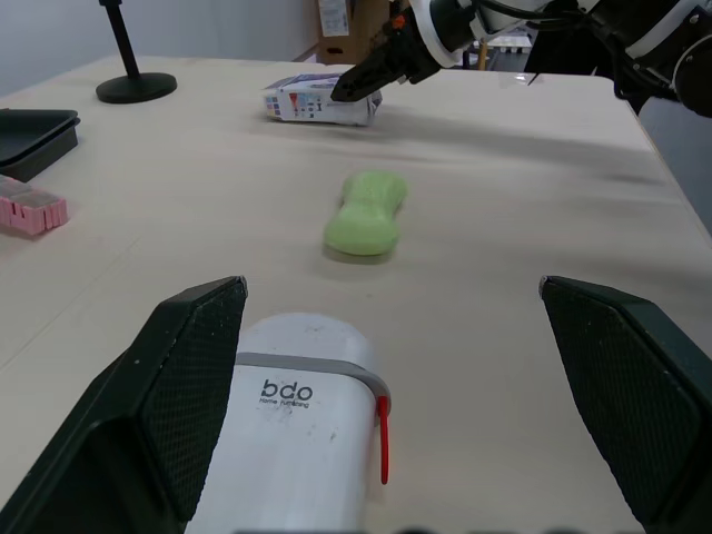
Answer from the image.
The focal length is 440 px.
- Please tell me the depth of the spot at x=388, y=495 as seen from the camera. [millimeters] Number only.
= 173
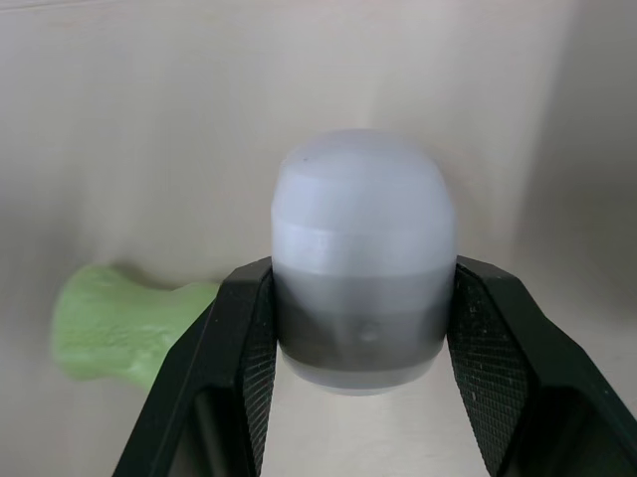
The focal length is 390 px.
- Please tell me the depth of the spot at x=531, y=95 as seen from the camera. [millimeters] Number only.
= 115
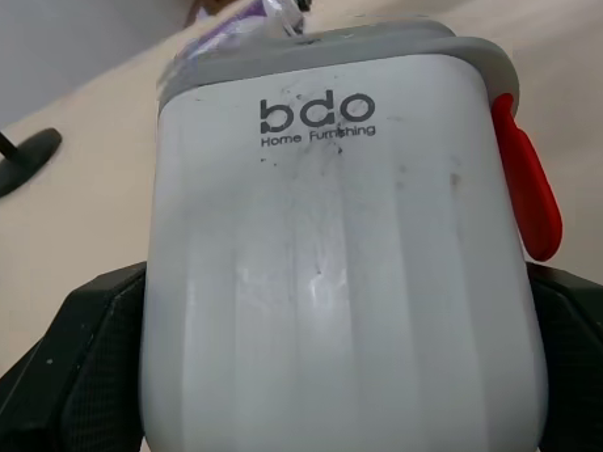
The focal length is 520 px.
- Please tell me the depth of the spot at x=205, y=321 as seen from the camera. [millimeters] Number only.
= 73
